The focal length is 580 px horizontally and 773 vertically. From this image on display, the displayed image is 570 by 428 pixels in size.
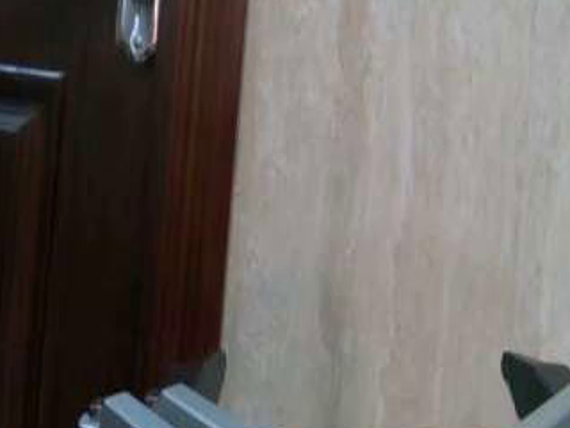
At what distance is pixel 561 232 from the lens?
46.6cm

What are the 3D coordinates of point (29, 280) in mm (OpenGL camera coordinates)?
(-245, -47, -588)

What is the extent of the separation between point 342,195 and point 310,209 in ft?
0.09

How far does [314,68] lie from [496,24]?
15.4 centimetres

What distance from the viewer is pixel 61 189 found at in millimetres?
584

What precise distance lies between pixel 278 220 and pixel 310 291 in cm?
5.1

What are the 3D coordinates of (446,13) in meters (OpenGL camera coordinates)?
(0.134, 0.125, -0.466)

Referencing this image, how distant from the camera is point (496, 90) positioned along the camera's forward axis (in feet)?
1.53

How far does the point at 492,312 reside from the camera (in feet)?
1.54

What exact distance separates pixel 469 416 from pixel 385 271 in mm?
113

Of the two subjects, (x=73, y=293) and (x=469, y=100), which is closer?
(x=469, y=100)

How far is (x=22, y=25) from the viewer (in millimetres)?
581

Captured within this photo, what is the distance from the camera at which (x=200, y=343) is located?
45.8 cm

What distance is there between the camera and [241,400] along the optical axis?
47.9 centimetres

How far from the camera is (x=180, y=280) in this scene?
46.4cm

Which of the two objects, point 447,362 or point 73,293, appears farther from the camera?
point 73,293

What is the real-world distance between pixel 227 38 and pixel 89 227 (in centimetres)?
22.4

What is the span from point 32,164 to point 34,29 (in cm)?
9.9

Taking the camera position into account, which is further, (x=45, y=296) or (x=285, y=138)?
(x=45, y=296)

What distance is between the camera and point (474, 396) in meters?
0.47

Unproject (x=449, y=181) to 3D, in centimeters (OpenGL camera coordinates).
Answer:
(13.7, 2.1, -46.9)
